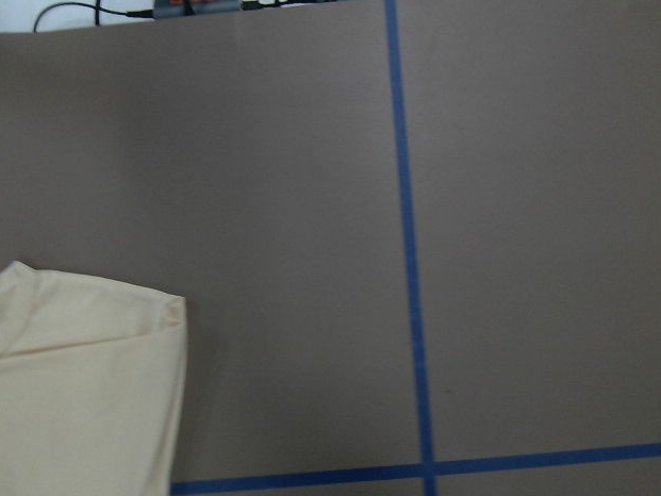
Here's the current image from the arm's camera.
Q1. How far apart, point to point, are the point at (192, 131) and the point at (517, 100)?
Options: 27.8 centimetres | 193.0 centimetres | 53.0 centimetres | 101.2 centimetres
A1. 27.8 centimetres

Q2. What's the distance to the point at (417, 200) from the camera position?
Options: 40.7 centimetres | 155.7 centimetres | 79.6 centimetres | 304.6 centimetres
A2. 40.7 centimetres

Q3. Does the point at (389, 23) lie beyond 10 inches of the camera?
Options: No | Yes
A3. Yes

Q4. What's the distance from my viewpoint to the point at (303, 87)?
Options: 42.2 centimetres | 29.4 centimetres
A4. 42.2 centimetres

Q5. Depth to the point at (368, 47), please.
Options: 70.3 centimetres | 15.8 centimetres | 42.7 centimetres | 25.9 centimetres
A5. 42.7 centimetres

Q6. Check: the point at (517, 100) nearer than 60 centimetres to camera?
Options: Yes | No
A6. Yes

